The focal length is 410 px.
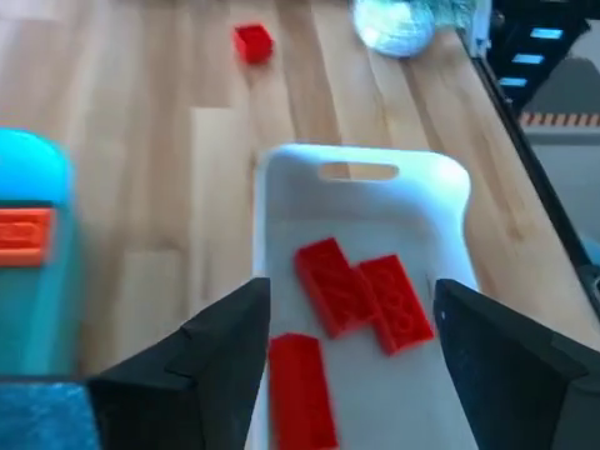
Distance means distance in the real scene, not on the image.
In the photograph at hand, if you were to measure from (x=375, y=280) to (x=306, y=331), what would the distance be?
58 millimetres

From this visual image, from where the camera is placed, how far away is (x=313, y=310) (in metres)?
0.28

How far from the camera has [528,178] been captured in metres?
0.37

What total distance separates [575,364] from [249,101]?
35.5 centimetres

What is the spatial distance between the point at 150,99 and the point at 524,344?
1.195ft

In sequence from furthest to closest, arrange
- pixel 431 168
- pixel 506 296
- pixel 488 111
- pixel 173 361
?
pixel 488 111, pixel 506 296, pixel 431 168, pixel 173 361

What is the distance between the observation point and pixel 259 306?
0.09 meters

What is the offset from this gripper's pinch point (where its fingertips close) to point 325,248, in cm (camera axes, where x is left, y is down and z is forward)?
(-0.2, -0.4, 17.1)

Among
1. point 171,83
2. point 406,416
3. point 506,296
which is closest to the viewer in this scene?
point 406,416

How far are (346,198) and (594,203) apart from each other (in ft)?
5.24

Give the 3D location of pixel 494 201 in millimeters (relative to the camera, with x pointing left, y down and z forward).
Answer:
(-175, -21, 354)

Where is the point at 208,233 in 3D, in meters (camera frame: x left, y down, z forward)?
(0.067, 0.006, 0.302)

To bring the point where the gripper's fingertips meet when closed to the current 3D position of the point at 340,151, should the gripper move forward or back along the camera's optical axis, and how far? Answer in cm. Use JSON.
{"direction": "forward", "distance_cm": 14.9}

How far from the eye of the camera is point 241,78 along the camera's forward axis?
1.282 ft

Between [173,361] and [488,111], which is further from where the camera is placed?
[488,111]

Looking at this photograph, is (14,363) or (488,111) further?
(488,111)

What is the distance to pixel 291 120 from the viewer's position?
0.37m

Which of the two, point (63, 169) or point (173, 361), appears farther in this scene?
point (63, 169)

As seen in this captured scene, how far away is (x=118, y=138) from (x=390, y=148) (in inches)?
9.18

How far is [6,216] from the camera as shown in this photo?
0.26m

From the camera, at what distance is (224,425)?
71 millimetres

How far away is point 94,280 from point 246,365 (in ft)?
0.74

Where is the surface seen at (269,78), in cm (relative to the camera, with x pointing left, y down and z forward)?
(2.9, -14.3, 39.6)

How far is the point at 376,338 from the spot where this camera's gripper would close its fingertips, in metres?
0.18

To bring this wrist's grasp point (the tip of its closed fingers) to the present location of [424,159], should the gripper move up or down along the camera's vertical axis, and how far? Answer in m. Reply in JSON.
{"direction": "up", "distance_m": 0.064}

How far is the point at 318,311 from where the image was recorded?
0.28 m

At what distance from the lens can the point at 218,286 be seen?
11.10 inches
